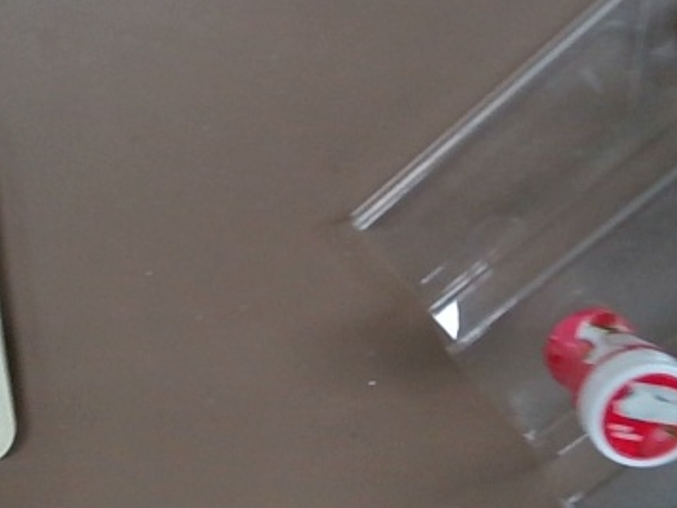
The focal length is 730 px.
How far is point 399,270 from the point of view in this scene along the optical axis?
0.503 m

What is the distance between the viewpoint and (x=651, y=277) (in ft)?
1.656

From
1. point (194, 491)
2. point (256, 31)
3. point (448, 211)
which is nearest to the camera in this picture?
point (256, 31)

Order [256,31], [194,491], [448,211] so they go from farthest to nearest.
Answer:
1. [194,491]
2. [448,211]
3. [256,31]

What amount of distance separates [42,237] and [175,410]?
0.156 meters

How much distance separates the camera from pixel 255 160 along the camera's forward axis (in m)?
0.481

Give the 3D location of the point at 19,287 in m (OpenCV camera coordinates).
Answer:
(-0.224, 0.023, 0.501)

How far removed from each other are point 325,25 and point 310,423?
10.87 inches

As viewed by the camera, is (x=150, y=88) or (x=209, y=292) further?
(x=209, y=292)

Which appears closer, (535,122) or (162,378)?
(535,122)

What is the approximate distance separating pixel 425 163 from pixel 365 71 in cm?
7.1

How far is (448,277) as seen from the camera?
0.504 m

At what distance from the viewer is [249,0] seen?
456mm

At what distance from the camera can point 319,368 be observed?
52.1cm

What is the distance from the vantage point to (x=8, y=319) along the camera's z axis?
0.507 metres

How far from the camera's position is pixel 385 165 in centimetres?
48.4

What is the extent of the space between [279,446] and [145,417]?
10.2cm

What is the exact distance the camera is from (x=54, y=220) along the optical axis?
489 millimetres

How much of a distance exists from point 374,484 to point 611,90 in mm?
320

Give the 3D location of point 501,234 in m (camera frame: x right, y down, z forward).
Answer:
(0.108, -0.013, 0.497)

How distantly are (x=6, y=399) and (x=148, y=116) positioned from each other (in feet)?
0.764

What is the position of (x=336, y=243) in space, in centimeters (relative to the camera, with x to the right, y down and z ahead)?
(-0.2, -0.7, 49.7)
